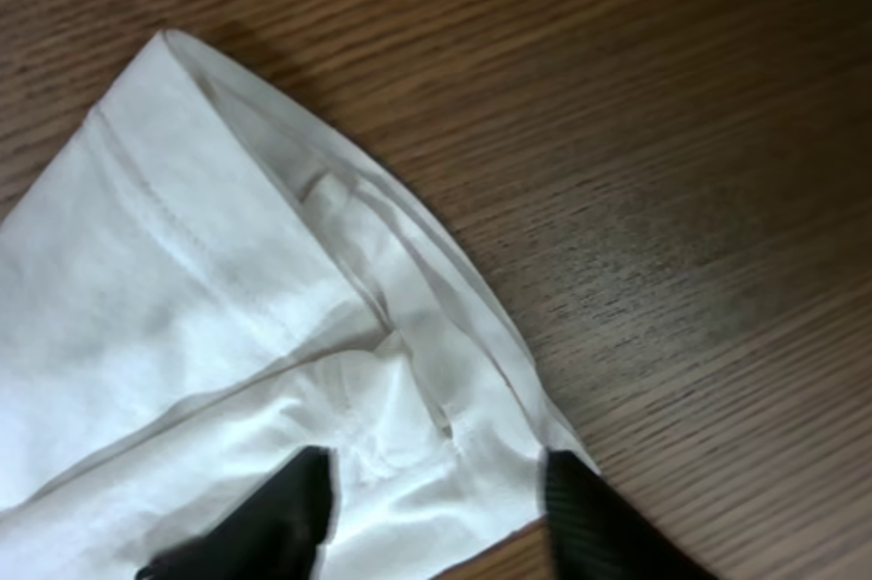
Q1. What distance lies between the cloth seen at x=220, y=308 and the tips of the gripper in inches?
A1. Roughly 2.8 inches.

